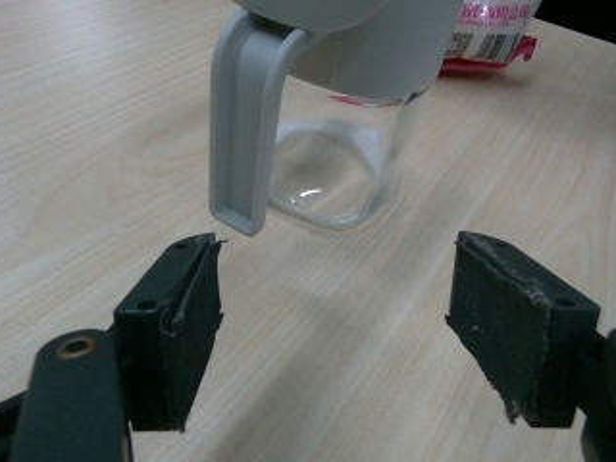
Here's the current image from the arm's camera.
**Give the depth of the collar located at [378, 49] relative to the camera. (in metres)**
0.129 m

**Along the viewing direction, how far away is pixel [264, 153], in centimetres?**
12.9 cm

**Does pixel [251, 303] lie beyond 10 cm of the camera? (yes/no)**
yes

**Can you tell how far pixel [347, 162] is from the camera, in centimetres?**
22.8 cm

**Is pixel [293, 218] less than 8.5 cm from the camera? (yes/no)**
no

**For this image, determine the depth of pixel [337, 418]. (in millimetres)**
135 mm

